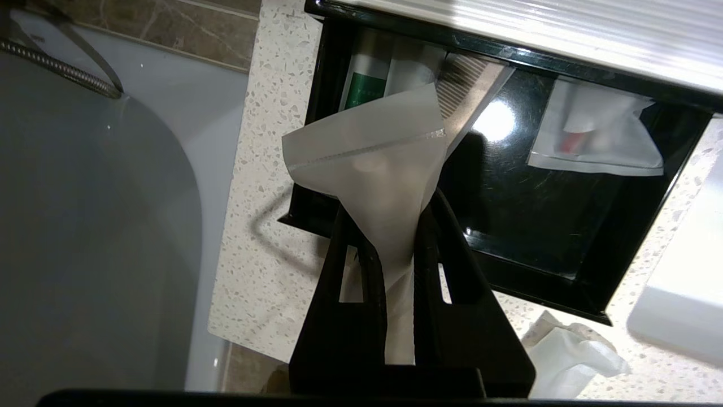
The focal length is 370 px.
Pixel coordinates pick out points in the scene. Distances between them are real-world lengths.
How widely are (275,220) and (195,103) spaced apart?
1.093 ft

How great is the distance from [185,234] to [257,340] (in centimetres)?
37.8

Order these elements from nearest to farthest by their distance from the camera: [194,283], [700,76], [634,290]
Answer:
[700,76], [634,290], [194,283]

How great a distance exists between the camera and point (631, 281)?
0.837 ft

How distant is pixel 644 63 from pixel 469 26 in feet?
0.266

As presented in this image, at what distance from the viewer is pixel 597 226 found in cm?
23.7

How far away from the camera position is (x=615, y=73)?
0.168m

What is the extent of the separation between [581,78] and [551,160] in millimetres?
62

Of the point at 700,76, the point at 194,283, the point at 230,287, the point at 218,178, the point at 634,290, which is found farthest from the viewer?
the point at 194,283

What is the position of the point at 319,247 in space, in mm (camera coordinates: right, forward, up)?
(-33, 297, -31)

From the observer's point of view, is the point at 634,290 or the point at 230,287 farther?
the point at 230,287

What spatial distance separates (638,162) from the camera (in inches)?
7.84

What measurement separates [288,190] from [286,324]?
0.396 feet

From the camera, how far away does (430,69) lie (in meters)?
0.219

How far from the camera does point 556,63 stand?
17.4 cm

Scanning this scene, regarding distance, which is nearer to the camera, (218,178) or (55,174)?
(218,178)

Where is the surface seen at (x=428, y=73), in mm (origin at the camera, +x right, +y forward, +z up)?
(40, 219, 81)

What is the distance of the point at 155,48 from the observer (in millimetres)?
534

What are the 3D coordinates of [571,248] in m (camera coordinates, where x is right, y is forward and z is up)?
(0.141, 0.245, -0.026)

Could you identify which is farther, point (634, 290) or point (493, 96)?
point (634, 290)

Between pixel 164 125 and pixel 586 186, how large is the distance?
59.0 cm

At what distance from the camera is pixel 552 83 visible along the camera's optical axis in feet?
0.724

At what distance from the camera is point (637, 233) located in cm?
20.2
